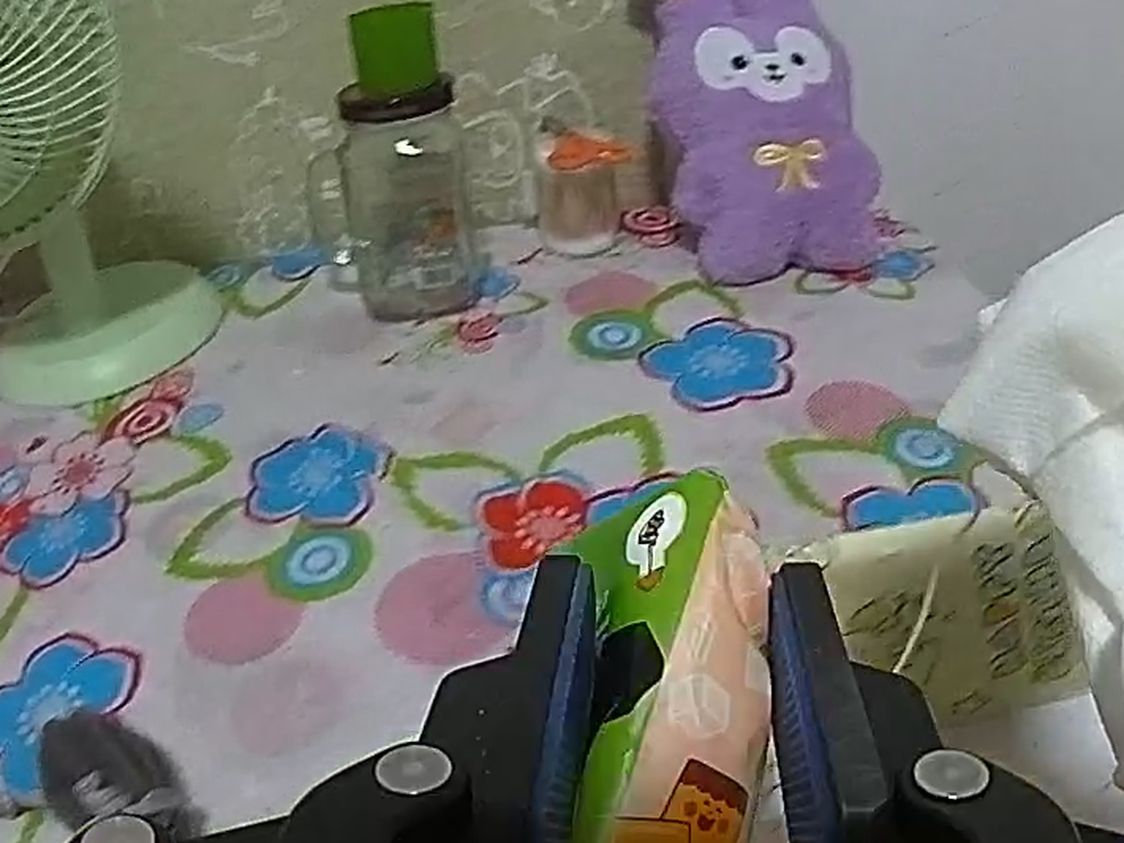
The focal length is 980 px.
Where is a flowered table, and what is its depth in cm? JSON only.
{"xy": [282, 497], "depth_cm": 43.6}
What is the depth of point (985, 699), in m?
0.282
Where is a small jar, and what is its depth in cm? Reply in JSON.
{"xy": [582, 189], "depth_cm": 63.2}
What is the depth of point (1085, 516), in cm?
11.9
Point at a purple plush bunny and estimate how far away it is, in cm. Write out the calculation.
Position in the image: (767, 133)
Opposite edges: (665, 146), (853, 115)
Size in the image = sqrt((853 - 665)^2 + (146 - 115)^2) = 191 px
Real size: about 12.4 cm
Distance from the camera = focal length * real size / size in the image = 980 * 12.4 / 191 = 63.6 cm
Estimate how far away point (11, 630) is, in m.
0.349
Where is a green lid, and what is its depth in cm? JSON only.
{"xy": [394, 48], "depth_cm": 52.1}
